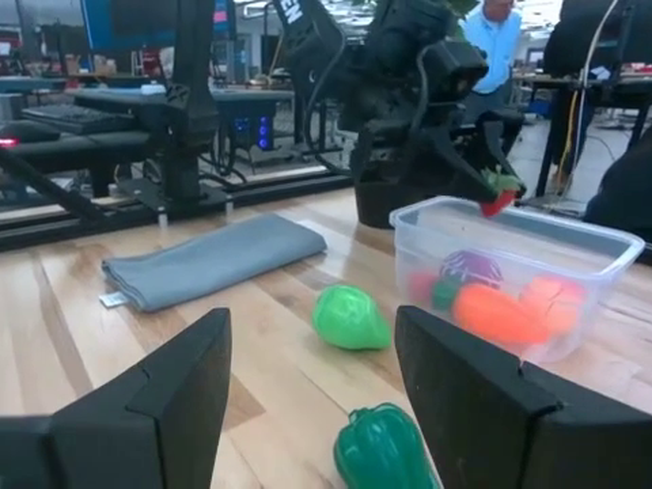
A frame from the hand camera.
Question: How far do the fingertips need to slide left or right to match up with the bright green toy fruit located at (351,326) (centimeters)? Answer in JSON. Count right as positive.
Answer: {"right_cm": 4.7}

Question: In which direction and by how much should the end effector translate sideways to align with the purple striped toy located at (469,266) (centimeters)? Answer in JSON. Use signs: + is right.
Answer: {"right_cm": 14.4}

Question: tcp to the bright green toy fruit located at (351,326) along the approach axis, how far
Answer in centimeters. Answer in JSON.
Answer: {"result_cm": 19.6}

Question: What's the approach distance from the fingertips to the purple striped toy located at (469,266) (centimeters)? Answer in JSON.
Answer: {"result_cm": 22.5}

